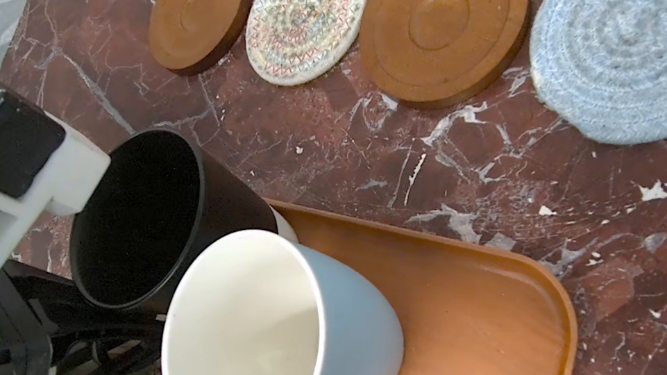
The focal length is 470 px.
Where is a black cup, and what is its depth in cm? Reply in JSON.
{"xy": [168, 199], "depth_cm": 28.7}
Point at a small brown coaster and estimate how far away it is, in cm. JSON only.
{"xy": [445, 11], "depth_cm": 29.7}
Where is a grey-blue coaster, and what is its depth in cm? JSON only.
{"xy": [649, 20], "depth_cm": 24.0}
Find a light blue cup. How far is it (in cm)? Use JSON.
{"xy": [284, 332], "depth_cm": 26.1}
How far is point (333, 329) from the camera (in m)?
0.175
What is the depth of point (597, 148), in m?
0.244
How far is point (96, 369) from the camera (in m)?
0.240
